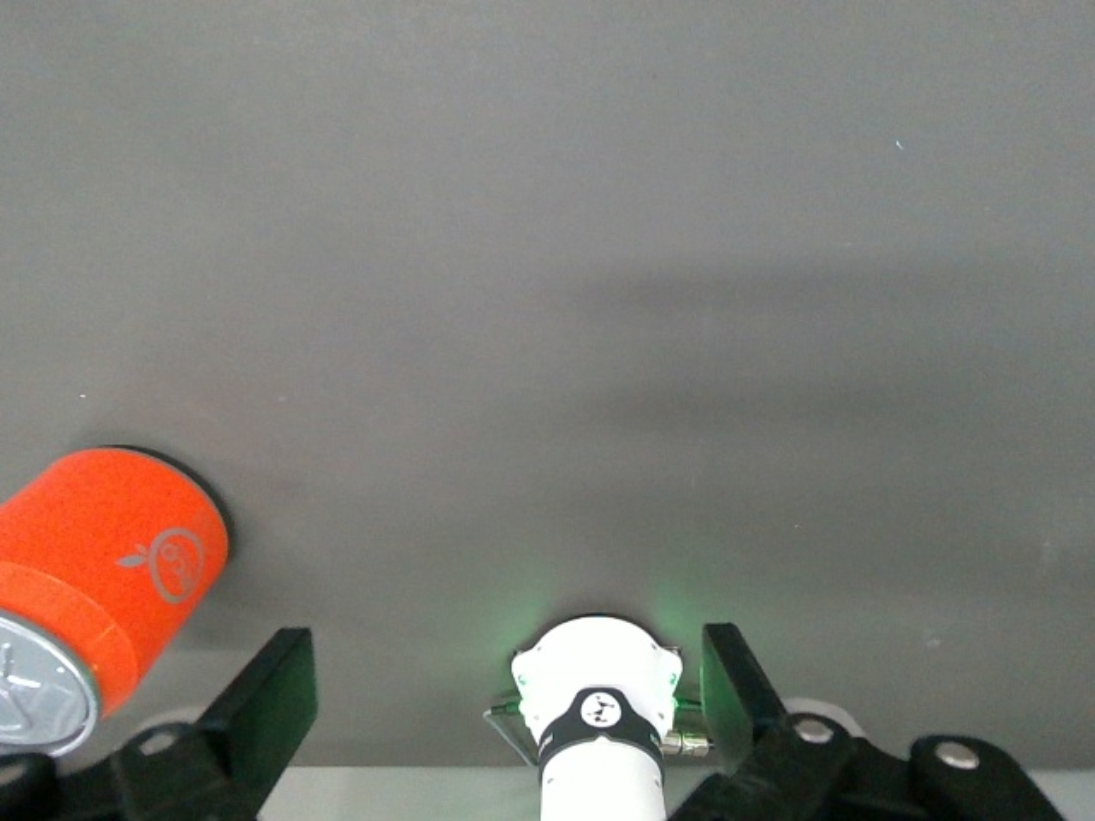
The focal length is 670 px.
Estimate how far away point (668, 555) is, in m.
0.674
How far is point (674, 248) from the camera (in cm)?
53.4
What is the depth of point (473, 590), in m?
0.701
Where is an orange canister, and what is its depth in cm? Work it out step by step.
Pixel: (115, 537)
Edges: (113, 447), (113, 708)
Apparent size = 708 − 447 = 261 px
Real size ≈ 22.9 cm
Depth = focal length × real size / apparent size = 670 × 22.9 / 261 = 58.8 cm
